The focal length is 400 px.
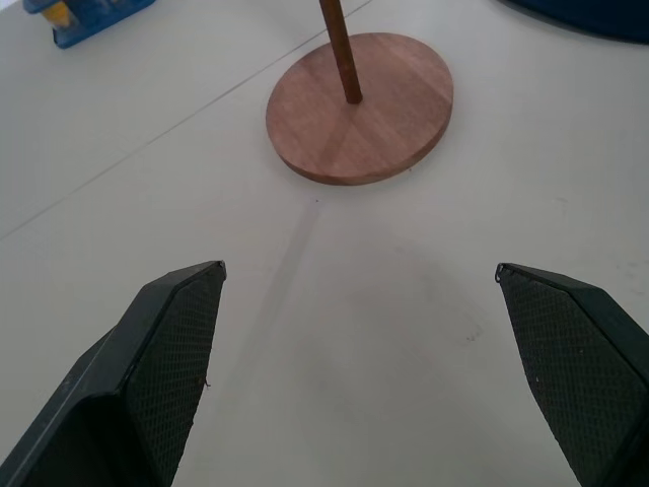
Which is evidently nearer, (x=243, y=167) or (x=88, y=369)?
(x=88, y=369)

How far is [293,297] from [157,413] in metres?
0.14

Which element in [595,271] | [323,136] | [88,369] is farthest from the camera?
[323,136]

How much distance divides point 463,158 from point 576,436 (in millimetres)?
186

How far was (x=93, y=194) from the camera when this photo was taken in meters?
0.29

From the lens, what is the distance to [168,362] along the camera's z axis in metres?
0.07

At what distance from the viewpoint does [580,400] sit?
70mm

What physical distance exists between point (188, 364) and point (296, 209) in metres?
0.17

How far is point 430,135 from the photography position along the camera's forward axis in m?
0.23

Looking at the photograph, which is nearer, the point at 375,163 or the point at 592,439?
the point at 592,439

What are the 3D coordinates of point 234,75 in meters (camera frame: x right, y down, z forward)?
(-0.070, -0.132, 0.310)

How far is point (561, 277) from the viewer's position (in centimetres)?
8.3

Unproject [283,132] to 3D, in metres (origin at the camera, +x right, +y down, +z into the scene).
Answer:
(-0.028, -0.075, 0.267)

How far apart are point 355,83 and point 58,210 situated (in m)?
0.23

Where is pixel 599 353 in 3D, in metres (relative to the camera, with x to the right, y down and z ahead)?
(0.046, 0.018, 0.065)

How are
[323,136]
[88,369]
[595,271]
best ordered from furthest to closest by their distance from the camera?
[323,136]
[595,271]
[88,369]

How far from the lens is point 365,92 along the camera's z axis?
0.26 metres

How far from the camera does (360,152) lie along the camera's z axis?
240 millimetres

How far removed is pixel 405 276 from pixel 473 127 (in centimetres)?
10.9

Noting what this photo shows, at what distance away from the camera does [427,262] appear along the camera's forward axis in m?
0.20

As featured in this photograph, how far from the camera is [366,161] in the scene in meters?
0.24

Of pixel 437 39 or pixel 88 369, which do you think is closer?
pixel 88 369
